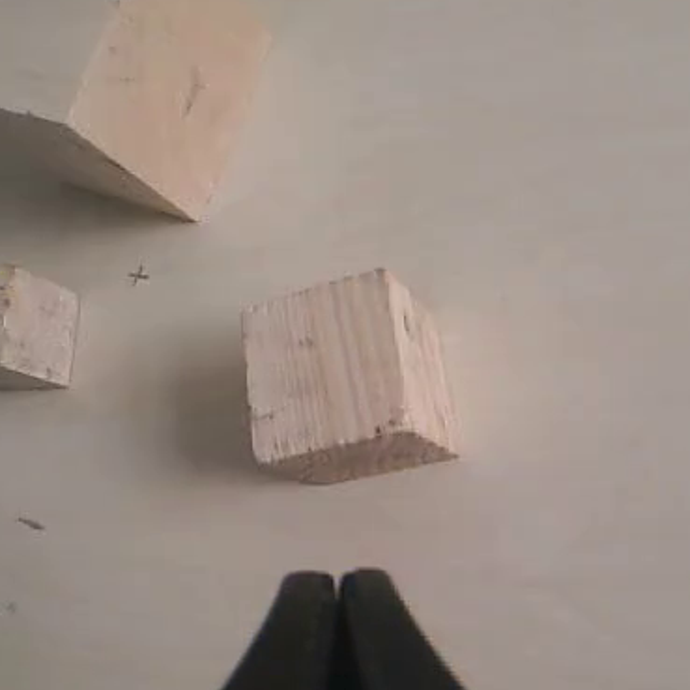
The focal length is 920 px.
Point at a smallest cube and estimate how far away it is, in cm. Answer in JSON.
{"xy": [2, 326], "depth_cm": 34.4}
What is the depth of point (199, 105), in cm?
33.3
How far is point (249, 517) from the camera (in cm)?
32.7
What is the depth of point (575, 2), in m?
0.321
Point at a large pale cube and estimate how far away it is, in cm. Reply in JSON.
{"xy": [348, 391], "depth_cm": 26.7}
